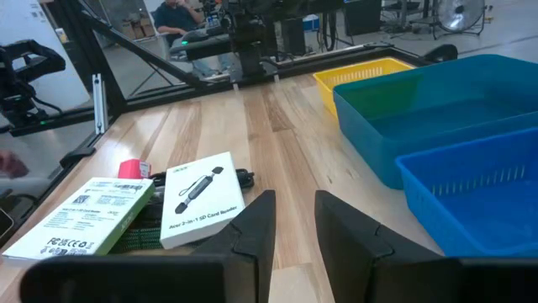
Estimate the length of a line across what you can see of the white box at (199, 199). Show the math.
True size ≈ 8.3 cm
Opposite edges: (163, 210), (239, 188)
Size in the image = √((239 − 163)² + (210 − 188)²) = 79 px
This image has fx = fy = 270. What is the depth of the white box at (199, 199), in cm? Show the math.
Depth = focal length × true size ÷ size in the image = 270 × 8.3 ÷ 79 = 28.4 cm
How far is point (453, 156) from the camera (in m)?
0.252
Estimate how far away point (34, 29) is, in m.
3.504
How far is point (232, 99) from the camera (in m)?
0.649
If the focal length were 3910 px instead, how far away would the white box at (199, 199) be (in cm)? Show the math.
Depth = focal length × true size ÷ size in the image = 3910 × 8.3 ÷ 79 = 410.8 cm
